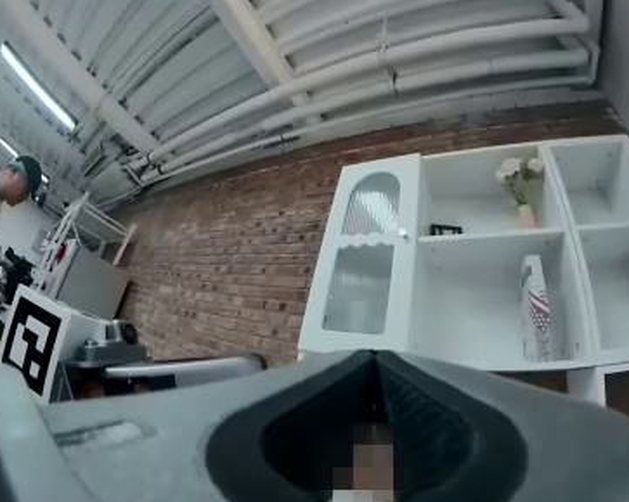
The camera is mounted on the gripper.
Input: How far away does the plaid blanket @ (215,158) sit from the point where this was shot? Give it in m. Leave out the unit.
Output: Not visible.
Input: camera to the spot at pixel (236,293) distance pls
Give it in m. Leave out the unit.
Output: 1.53
